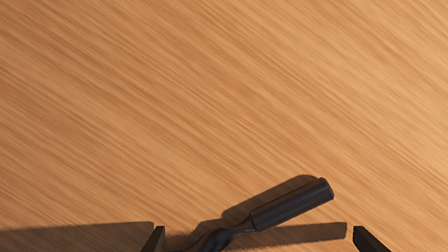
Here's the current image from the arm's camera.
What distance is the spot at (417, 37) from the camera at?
0.124 metres
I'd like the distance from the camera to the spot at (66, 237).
0.143 metres
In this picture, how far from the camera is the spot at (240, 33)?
0.124 metres
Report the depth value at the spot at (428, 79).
0.127 metres
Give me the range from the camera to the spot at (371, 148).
0.133 metres
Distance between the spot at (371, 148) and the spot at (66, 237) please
0.147 metres
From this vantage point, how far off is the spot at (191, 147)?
0.133 metres
